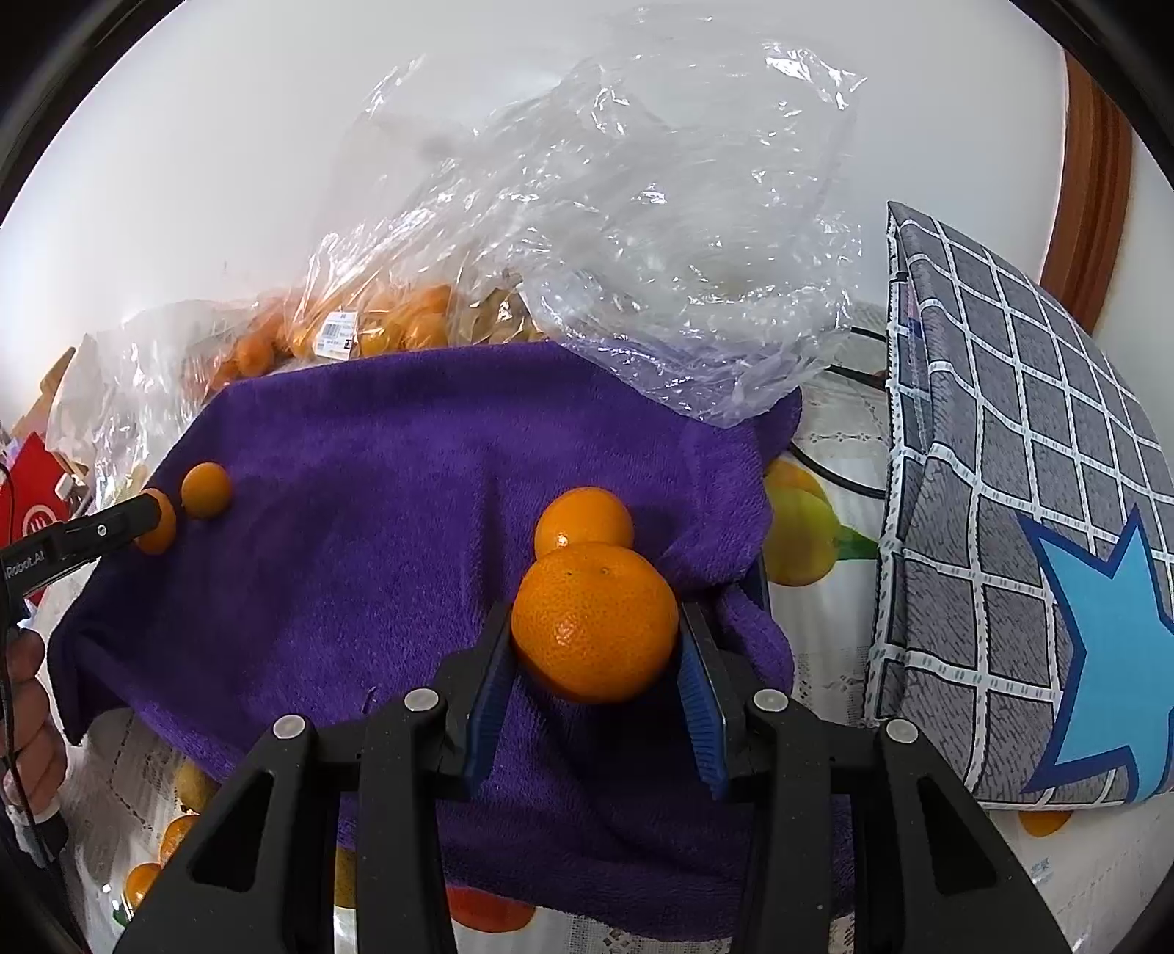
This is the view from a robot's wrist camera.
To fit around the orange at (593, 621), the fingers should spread 4.0 cm.
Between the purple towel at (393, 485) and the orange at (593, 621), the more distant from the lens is the purple towel.
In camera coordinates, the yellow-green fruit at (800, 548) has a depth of 16.3 cm.
